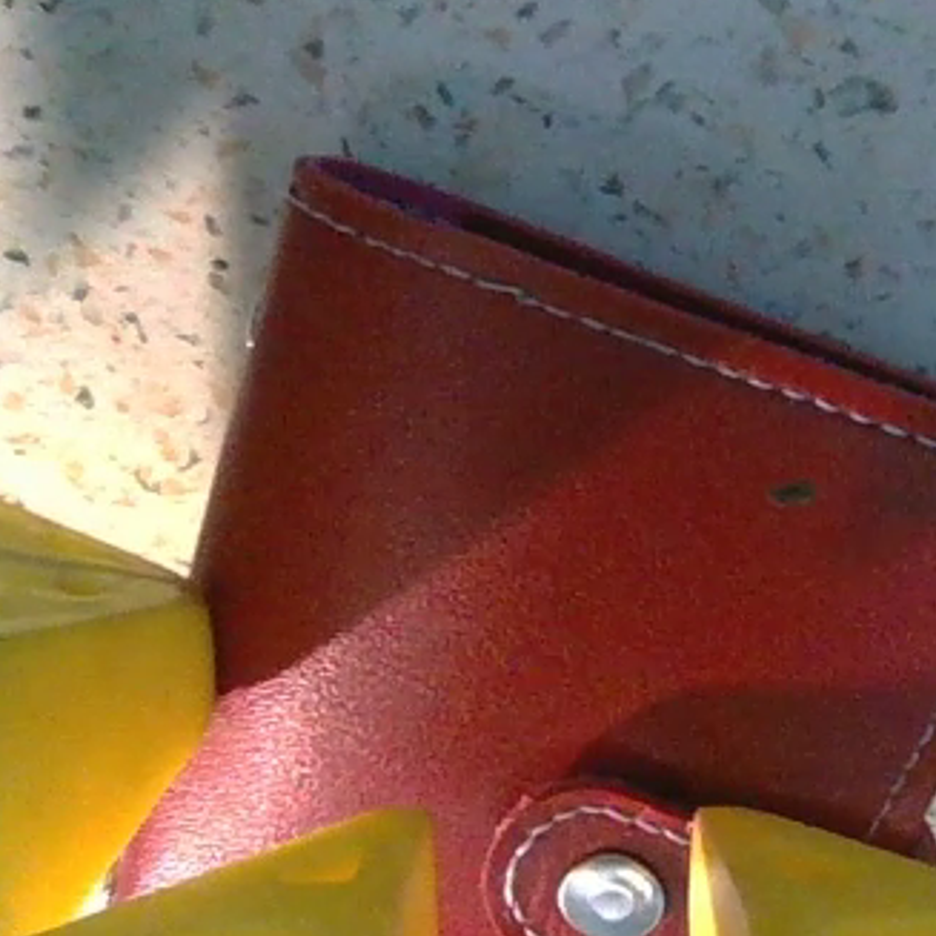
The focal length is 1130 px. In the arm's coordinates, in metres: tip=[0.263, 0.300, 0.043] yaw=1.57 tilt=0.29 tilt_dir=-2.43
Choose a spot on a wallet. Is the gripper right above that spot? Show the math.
Wallet: pixel (582, 553)
Going straight down, the gripper lands at: (578, 812)
Error right in the picture ≈ 0.000 m
Error up in the picture ≈ 0.024 m
Picture right, in the arm's axes = (cos(yaw), sin(yaw)) = (cos(1.57), sin(1.57)) = (0.001, 1.000)
Picture up, in the arm's axes = (-sin(yaw), cos(yaw)) = (-1.000, 0.001)
Move = error right × picture right + error up × picture up = 0.000 × (0.001, 1.000) + 0.024 × (-1.000, 0.001) = (-0.024, 0.000) m
Target = tip + move = (0.263, 0.300) + (-0.024, 0.000) = (0.239, 0.300) m
Distance to move = √((-0.024)² + 0.000²) = 0.024 m
Lined up (within 0.02 m)? 0.024 ≥ 0.02, so no
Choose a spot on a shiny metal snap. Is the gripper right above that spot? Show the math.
Shiny metal snap: pixel (608, 897)
Going straight down, the gripper lands at: (578, 812)
Error right in the picture ≈ 0.002 m
Error up in the picture ≈ -0.008 m
Picture right, in the arm's axes = (cos(yaw), sin(yaw)) = (cos(1.57), sin(1.57)) = (0.001, 1.000)
Picture up, in the arm's axes = (-sin(yaw), cos(yaw)) = (-1.000, 0.001)
Move = error right × picture right + error up × picture up = 0.002 × (0.001, 1.000) + (-0.008) × (-1.000, 0.001) = (0.008, 0.002) m
Target = tip + move = (0.263, 0.300) + (0.008, 0.002) = (0.271, 0.302) m
Distance to move = √(0.008² + 0.002²) = 0.008 m
Lined up (within 0.02 m)? 0.008 < 0.02, so yes
